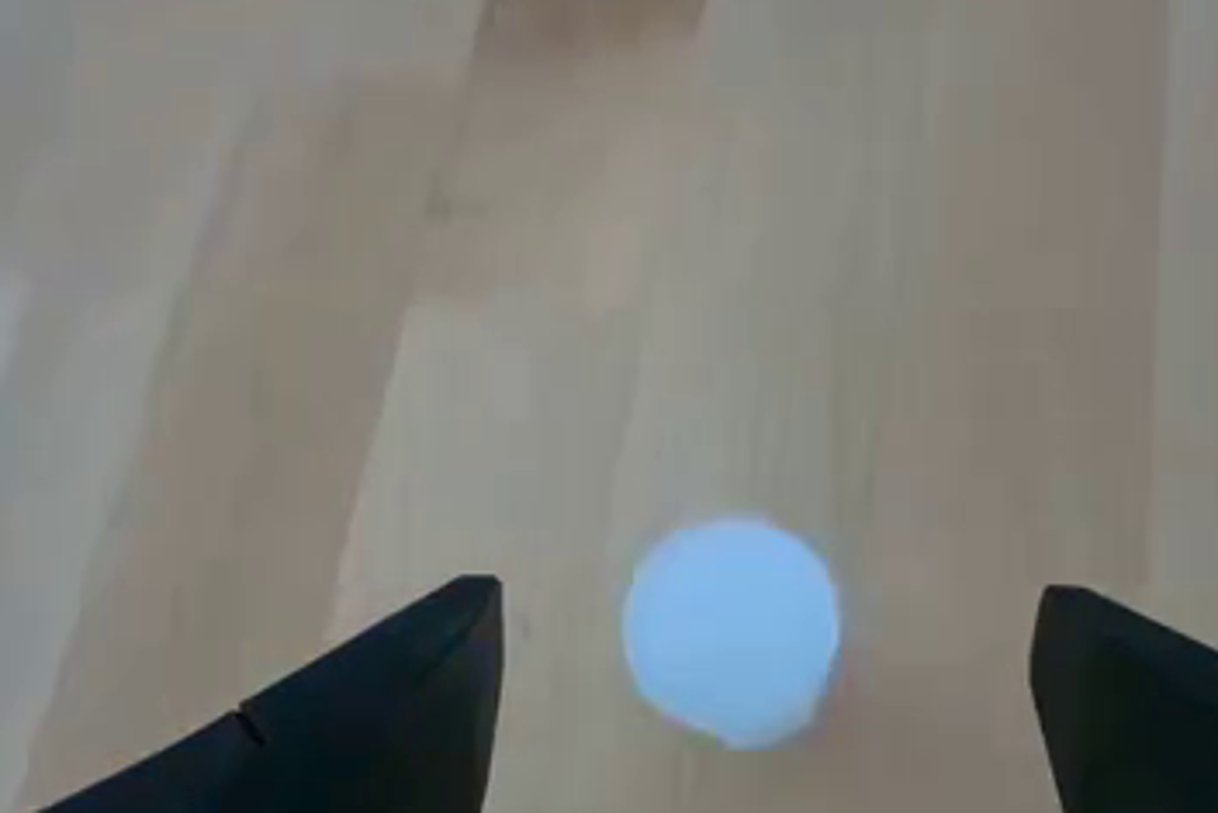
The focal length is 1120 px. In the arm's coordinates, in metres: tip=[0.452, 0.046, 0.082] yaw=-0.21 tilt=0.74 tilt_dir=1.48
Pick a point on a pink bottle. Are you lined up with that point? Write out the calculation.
Pink bottle: at (731, 627)
Going straight down, the gripper lands at: (779, 681)
Error right in the picture ≈ -0.005 m
Error up in the picture ≈ 0.006 m
Picture right, in the arm's axes = (cos(yaw), sin(yaw)) = (cos(-0.21), sin(-0.21)) = (0.978, -0.208)
Picture up, in the arm's axes = (-sin(yaw), cos(yaw)) = (0.208, 0.978)
Move = error right × picture right + error up × picture up = -0.005 × (0.978, -0.208) + 0.006 × (0.208, 0.978) = (-0.004, 0.007) m
Goal = tip + move = (0.452, 0.046) + (-0.004, 0.007) = (0.448, 0.053) m
Length of the move = √((-0.004)² + 0.007²) = 0.008 m
Lined up (within 0.02 m)? 0.008 < 0.02, so yes
